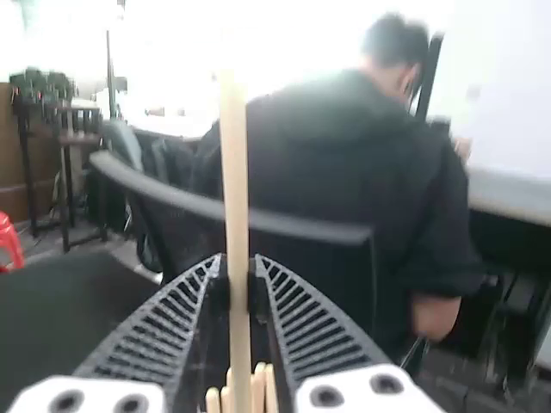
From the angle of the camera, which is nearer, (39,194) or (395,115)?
(395,115)

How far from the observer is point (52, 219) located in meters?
2.105

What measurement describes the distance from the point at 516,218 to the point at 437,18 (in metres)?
1.007

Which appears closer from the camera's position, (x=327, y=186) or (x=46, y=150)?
(x=327, y=186)

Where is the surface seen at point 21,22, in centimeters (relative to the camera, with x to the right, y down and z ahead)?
(-129.0, -92.3, 201.2)

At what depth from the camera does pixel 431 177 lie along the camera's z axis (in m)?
0.511

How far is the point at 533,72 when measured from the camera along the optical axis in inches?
59.60

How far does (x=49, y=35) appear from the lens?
2027 millimetres

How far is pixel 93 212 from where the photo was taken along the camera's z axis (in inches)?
82.00

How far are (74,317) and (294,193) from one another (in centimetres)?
32.6

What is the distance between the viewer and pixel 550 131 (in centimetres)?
151.1

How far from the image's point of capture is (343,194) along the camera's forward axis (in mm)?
512

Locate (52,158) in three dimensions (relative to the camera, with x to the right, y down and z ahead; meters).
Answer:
(-1.079, -0.211, 1.937)

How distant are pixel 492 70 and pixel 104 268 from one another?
5.437 ft

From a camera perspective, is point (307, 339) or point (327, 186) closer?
point (307, 339)

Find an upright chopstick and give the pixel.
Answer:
[233, 172]

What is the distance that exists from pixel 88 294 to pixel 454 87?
1.682 meters

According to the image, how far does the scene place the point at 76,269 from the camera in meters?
0.603
